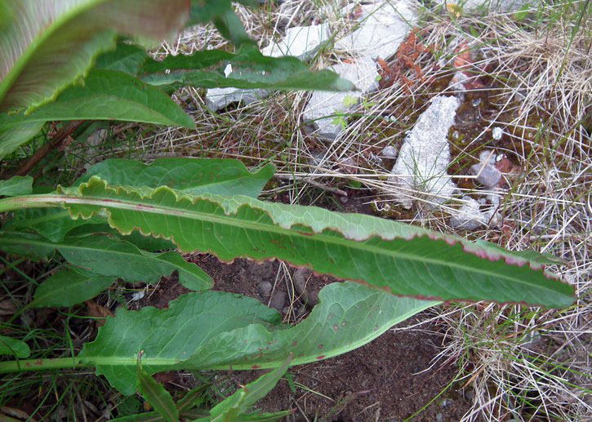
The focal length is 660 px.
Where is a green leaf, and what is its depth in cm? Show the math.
Pixel: (322, 242)
Opposite edges: (0, 202), (571, 291)
Size in pixels = √((571 − 0)² + (291 − 202)²) = 578 px
True size ≈ 21.8 cm
Distance from the camera = focal length × true size ÷ size in pixels = 660 × 21.8 ÷ 578 = 24.9 cm
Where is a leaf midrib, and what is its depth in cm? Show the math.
Pixel: (258, 226)
Opposite edges: (37, 197), (556, 291)
Size in pixels = √((556 − 37)² + (291 − 197)²) = 527 px
True size ≈ 21.4 cm
Distance from the camera = focal length × true size ÷ size in pixels = 660 × 21.4 ÷ 527 = 26.8 cm
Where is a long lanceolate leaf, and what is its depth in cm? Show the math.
Pixel: (242, 331)
Opposite edges: (82, 354), (434, 302)
Size in pixels = √((434 − 82)² + (354 − 302)²) = 356 px
True size ≈ 16.6 cm
Distance from the camera = focal length × true size ÷ size in pixels = 660 × 16.6 ÷ 356 = 30.8 cm
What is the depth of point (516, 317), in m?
0.351
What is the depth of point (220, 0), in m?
0.255
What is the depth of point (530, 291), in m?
0.246
